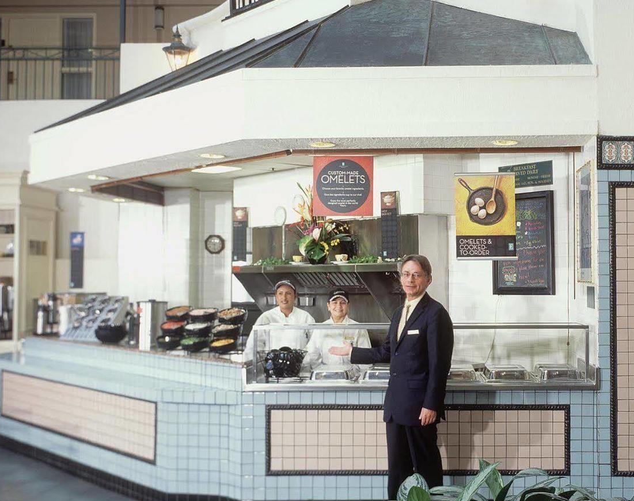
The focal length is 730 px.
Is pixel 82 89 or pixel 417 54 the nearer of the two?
pixel 417 54

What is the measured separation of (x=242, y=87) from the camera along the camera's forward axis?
5.55 metres

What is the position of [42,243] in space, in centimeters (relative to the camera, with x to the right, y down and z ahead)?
(-405, -10, 1085)

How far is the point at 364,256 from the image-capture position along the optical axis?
7.54 metres

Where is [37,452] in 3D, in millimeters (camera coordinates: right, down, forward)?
(-2873, 2077, 7515)

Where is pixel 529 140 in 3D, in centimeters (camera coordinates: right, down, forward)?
(156, -81, 538)

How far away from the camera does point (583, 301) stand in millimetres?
5822

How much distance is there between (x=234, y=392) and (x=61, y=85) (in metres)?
8.20

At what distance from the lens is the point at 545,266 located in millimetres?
6526

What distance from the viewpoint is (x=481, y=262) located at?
7198mm

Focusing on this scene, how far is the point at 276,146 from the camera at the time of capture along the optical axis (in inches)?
228

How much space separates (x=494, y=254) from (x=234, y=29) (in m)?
3.95

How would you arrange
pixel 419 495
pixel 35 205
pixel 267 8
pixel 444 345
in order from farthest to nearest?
pixel 35 205 > pixel 267 8 > pixel 444 345 > pixel 419 495

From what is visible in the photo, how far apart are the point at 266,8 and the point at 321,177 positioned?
2662 millimetres

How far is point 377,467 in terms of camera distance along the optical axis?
17.6 ft

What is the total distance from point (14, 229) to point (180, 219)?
7.63 ft

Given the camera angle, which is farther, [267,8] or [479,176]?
[267,8]

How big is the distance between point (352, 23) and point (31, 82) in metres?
7.56

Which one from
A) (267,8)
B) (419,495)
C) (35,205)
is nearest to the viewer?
(419,495)

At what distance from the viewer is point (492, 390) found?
528cm

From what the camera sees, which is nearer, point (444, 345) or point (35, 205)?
point (444, 345)

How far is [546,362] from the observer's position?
6.69 m

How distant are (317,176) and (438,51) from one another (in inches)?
52.3
